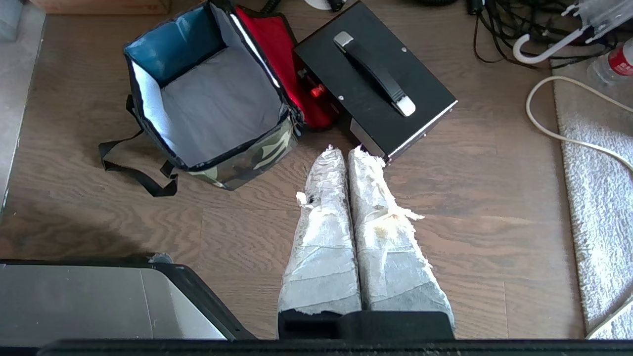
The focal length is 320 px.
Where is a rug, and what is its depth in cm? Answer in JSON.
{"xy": [594, 122], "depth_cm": 68.0}
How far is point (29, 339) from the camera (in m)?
0.398
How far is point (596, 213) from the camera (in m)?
0.654
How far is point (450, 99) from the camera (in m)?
0.550
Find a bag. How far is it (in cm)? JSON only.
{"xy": [220, 107], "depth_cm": 71.3}
